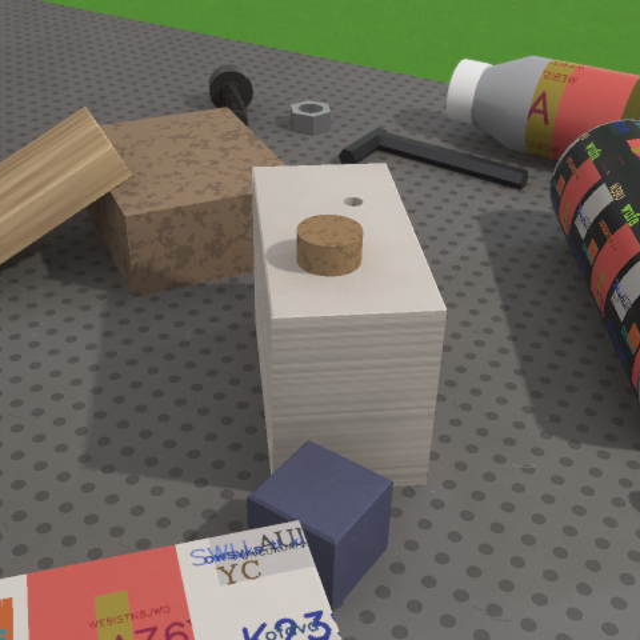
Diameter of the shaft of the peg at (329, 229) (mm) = 17
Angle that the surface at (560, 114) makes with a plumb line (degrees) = 19
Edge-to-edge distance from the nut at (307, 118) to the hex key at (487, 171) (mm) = 25
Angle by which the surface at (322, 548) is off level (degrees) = 90
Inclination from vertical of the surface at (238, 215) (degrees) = 0
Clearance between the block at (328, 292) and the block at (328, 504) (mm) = 6
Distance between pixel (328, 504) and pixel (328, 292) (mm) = 53
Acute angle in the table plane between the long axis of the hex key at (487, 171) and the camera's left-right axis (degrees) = 34
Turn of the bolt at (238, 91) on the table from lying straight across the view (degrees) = 82
